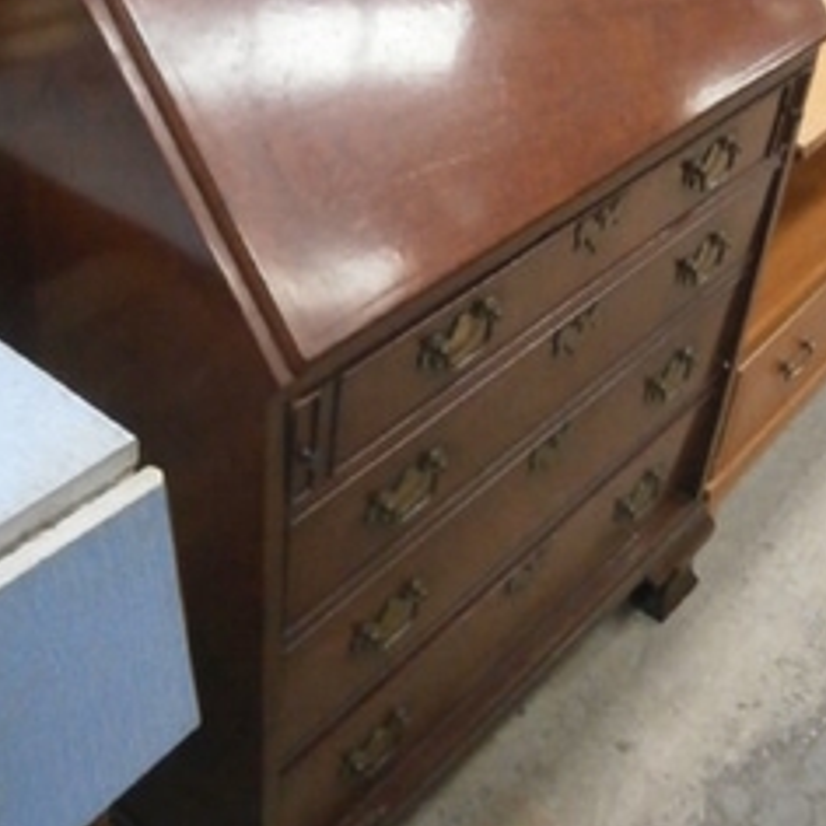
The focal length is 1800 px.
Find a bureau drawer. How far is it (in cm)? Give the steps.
Pixel: (512, 400)
Edges: (288, 582), (768, 190)
Span in pixels = sqrt((768 - 288)^2 + (582 - 190)^2) = 620 px
Physical span ≈ 49.7 cm
Depth = focal length * physical span / span in pixels = 1800 * 49.7 / 620 = 144.3 cm
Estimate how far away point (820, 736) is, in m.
1.977
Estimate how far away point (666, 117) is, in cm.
140.6
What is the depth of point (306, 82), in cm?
120.7
